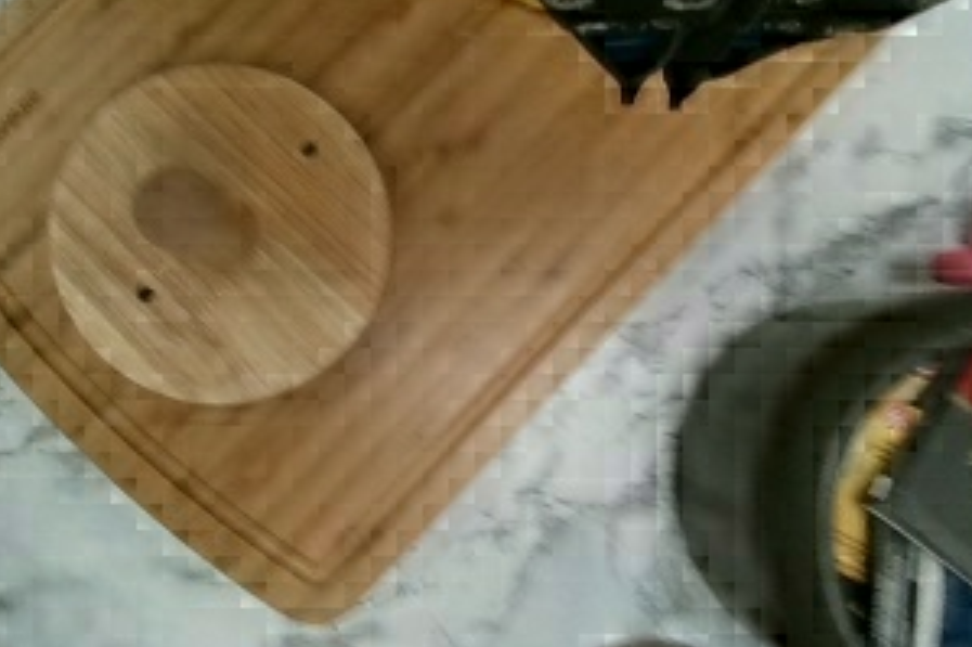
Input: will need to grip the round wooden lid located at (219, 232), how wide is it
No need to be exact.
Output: 0.14 m
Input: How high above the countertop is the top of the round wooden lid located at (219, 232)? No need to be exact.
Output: 0.11 m
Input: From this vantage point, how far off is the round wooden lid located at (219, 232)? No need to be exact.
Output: 0.37 m
